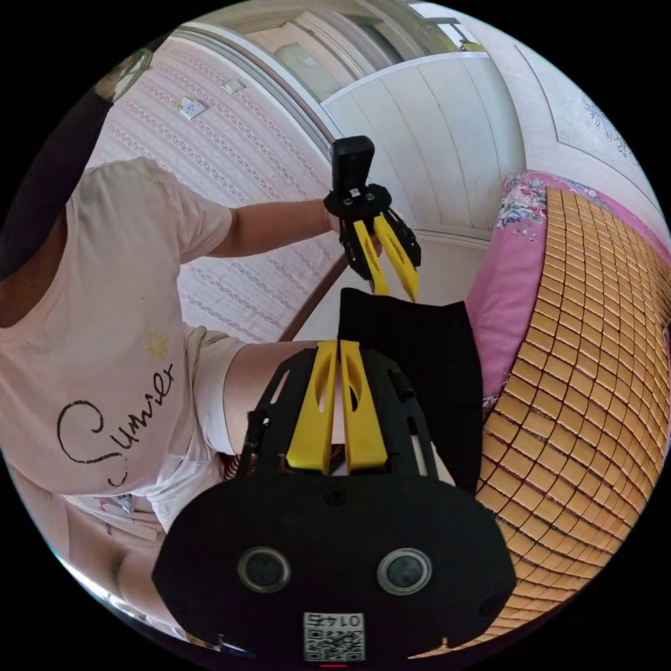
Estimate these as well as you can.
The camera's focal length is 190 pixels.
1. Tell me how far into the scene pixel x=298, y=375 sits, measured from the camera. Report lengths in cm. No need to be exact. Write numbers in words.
nine centimetres
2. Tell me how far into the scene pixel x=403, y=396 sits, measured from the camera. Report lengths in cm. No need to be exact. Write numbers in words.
eight centimetres
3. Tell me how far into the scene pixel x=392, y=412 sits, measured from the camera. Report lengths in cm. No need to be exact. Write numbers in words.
seven centimetres
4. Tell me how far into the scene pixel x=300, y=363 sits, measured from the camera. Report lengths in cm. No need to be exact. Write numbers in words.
ten centimetres
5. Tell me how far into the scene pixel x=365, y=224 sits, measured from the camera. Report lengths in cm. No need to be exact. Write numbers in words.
twenty centimetres
